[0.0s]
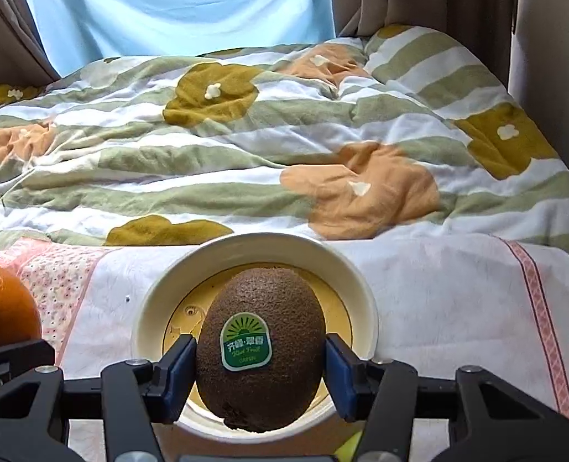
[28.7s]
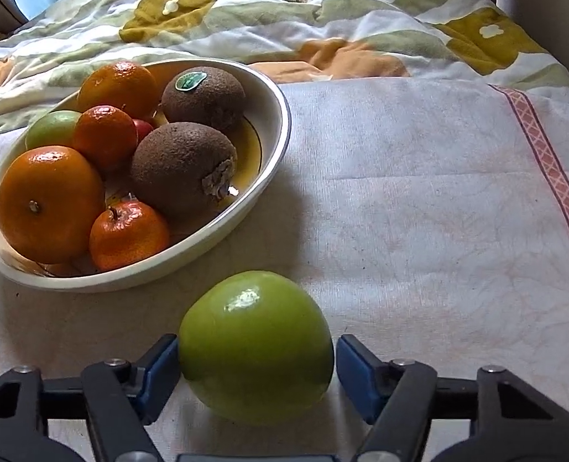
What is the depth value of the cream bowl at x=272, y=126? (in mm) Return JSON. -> {"result_mm": 230}
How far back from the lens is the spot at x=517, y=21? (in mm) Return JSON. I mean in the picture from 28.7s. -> {"result_mm": 985}
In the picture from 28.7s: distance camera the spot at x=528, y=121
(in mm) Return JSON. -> {"result_mm": 246}
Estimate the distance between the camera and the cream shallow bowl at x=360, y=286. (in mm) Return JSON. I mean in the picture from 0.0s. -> {"result_mm": 335}
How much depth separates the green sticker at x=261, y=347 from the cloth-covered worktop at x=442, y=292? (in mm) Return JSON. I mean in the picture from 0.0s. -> {"result_mm": 238}
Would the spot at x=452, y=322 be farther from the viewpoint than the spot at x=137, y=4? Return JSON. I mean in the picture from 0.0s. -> {"result": false}
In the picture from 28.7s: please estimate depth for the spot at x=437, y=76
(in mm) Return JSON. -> {"result_mm": 598}
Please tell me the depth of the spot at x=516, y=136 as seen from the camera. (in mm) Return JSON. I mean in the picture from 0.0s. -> {"result_mm": 751}
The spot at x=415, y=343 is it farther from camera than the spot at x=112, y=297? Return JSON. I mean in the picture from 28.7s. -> {"result": false}
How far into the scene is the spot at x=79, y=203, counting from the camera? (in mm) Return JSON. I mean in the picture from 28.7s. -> {"result_mm": 181}
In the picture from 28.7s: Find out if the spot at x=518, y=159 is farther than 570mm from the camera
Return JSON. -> {"result": false}
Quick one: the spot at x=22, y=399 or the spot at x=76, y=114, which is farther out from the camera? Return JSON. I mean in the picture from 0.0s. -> {"result": "spot at x=76, y=114"}
